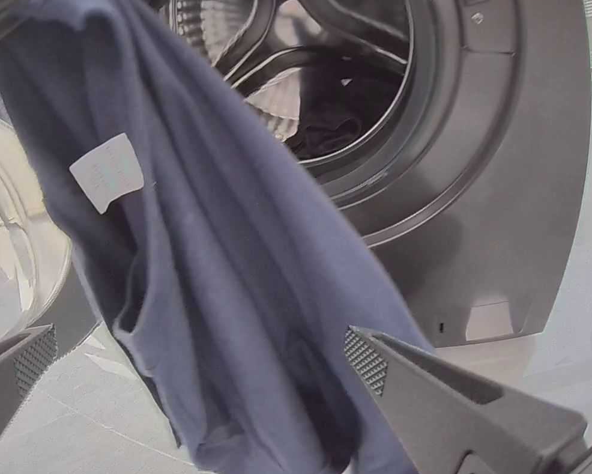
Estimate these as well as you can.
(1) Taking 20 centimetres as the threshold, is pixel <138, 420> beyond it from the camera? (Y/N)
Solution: Y
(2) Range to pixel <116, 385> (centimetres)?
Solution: 57 centimetres
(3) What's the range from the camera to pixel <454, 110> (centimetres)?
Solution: 25 centimetres
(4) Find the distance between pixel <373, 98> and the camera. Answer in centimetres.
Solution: 42 centimetres
